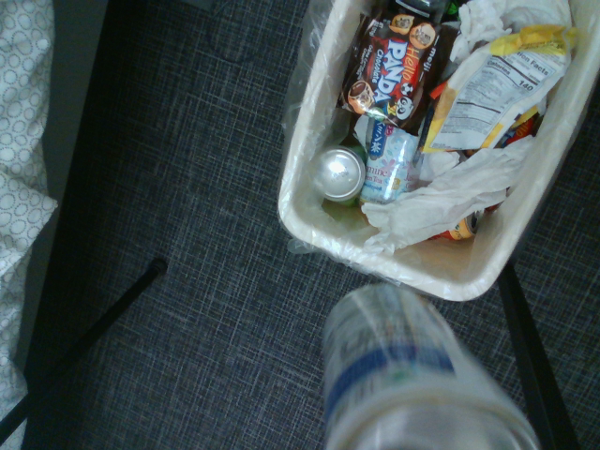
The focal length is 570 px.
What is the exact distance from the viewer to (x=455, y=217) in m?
0.57

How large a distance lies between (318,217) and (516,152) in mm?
201

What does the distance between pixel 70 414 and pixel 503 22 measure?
3.495 ft

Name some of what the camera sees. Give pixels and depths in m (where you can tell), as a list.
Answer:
- trash bin [309,216]: 0.539 m
- blurred can [403,376]

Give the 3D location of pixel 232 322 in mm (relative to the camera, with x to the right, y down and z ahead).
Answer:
(-119, 170, 1013)

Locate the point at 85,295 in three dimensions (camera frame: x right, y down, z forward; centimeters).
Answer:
(-40.7, 13.2, 108.7)

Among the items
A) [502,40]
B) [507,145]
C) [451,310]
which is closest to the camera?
[502,40]

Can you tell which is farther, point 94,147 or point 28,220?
point 94,147

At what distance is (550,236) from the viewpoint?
85.7cm

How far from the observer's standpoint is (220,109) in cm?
95.1

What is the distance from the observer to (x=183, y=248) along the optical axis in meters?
1.01

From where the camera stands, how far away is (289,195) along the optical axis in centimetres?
52.2

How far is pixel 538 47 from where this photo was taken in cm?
47.7

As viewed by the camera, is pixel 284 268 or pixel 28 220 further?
pixel 284 268

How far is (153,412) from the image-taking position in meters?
1.09

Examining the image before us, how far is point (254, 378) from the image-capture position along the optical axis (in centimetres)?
102.3

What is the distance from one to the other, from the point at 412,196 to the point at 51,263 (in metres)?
0.80

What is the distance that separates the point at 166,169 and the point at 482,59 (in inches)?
25.08
